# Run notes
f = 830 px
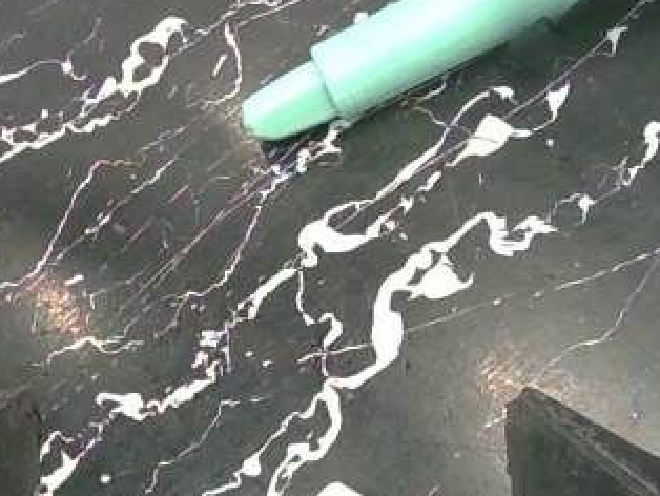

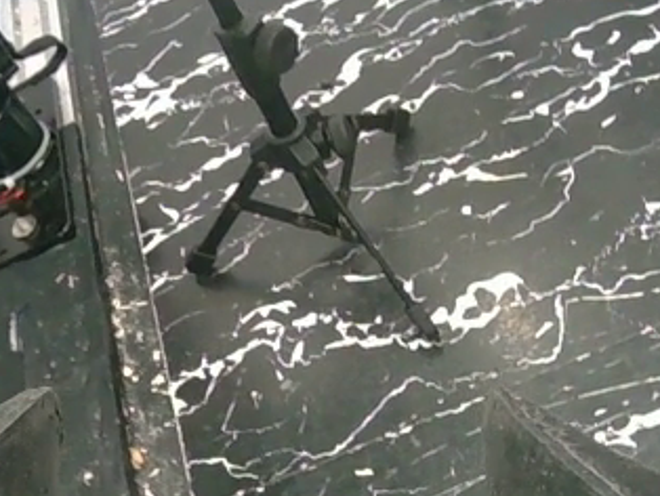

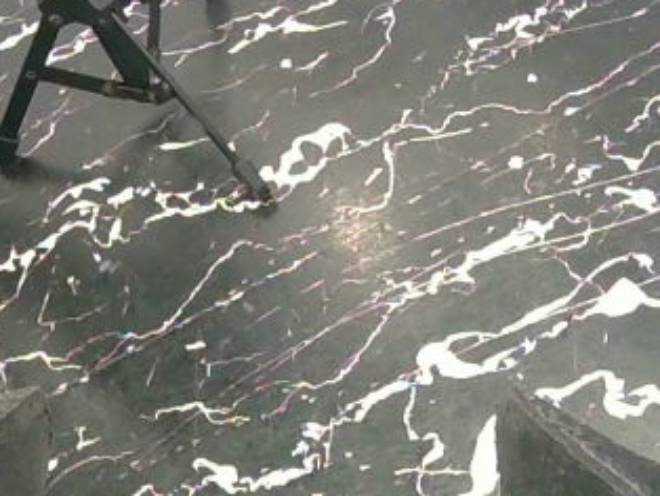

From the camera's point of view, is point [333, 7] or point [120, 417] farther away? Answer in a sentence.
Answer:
It would be point [333, 7].
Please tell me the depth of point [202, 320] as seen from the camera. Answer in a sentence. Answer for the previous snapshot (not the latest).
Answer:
I'd say 49.1 cm.
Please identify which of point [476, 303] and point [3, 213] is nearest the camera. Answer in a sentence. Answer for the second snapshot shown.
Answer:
Point [476, 303] is nearer.
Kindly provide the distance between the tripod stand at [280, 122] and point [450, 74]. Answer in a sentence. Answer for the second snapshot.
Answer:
The distance is about 18.1 cm.
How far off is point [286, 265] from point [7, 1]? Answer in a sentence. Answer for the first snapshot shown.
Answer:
I'd say 21.5 cm.
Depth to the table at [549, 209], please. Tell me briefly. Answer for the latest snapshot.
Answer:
About 36.5 cm from the camera.
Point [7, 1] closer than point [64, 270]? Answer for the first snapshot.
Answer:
No.
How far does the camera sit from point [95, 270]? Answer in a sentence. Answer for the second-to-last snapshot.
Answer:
It's 55.1 cm away.
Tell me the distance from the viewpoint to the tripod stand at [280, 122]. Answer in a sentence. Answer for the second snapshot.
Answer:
It's roughly 40.8 cm from the lens.
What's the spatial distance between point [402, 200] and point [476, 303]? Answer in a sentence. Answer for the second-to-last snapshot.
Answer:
It comes to 8.8 cm.
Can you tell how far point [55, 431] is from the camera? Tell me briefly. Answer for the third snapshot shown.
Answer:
Roughly 36.0 cm from the viewpoint.
